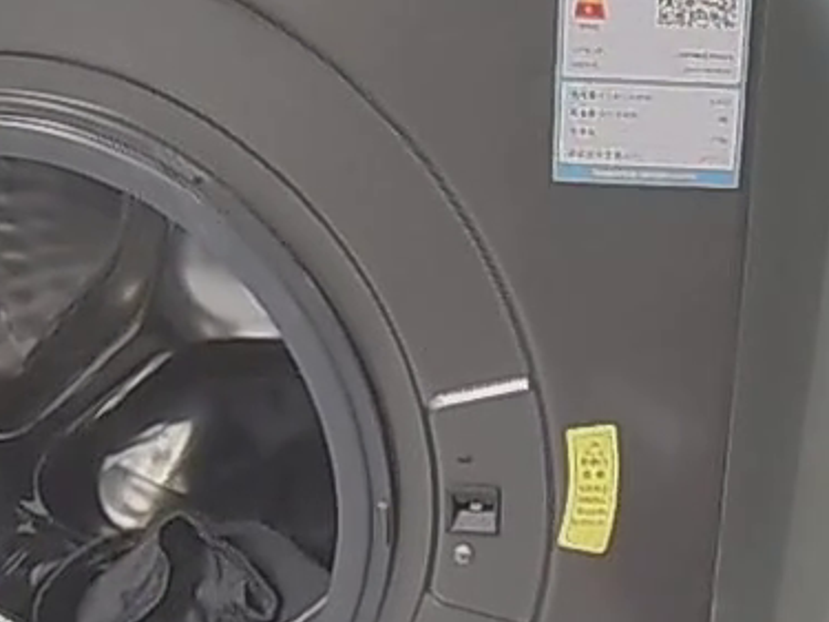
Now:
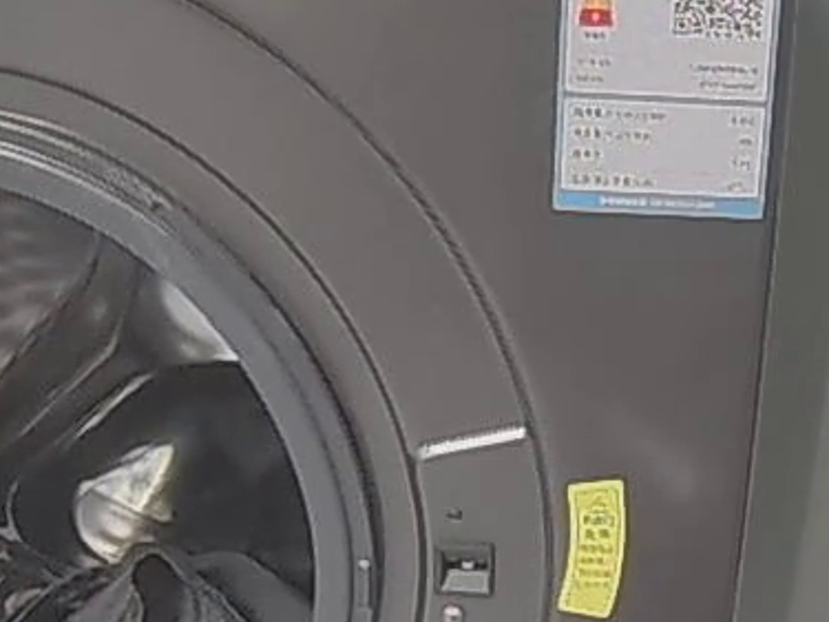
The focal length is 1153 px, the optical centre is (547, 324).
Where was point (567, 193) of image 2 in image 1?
[564, 166]
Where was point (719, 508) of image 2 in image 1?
[702, 461]
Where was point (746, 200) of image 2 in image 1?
[723, 172]
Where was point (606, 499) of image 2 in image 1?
[601, 442]
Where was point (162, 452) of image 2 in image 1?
[181, 428]
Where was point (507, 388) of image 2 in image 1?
[511, 342]
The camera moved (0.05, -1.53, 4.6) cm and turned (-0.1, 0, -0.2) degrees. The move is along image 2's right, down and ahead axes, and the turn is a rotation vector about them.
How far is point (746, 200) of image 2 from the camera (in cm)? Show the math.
In image 1: (723, 172)
Lens distortion: small
Corrected for the turn = (723, 172) rotated by (0.1, 0, 0.2) degrees = (724, 171)
Parallax in y = 171 − 200 = -29 px
Pixels from centre = 171 − 324 = -153 px
Depth = (focal length × move down − pixels from centre × move ahead) ÷ parallax = (1153 × (-1.53) − (-153) × 4.6) ÷ (-29) = (-1764.09 − (-703.8)) ÷ (-29) = -1060.29 ÷ (-29) = 36.6 cm
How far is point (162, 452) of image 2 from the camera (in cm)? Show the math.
In image 1: (181, 428)
Lens distortion: too large to triangulate
Depth ≈ 75.4 cm
